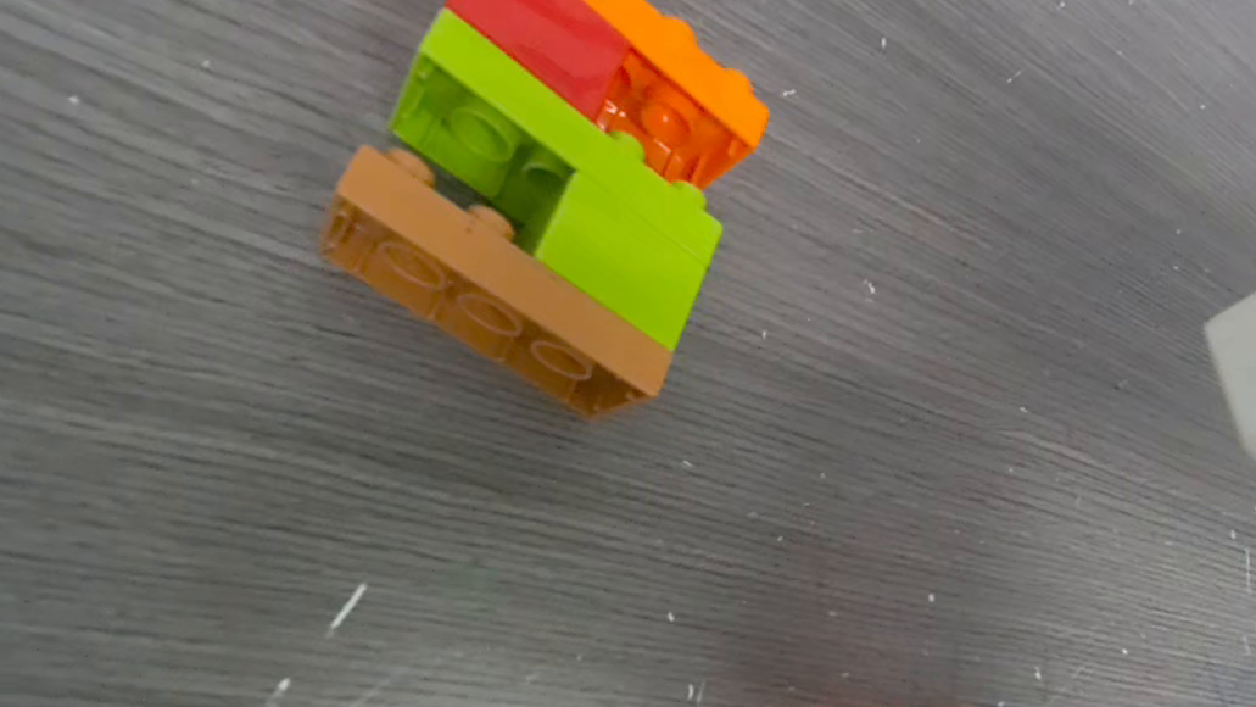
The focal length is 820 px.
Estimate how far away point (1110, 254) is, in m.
0.290
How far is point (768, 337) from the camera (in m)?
0.210
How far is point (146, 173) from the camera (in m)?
0.144
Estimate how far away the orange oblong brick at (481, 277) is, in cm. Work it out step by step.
Physical span ≈ 6.3 cm
Opposite edges: (339, 187), (658, 389)
Apparent span = √((658 − 339)² + (389 − 187)²) = 378 px
Distance = focal length × physical span / apparent span = 820 × 6.3 / 378 = 13.7 cm
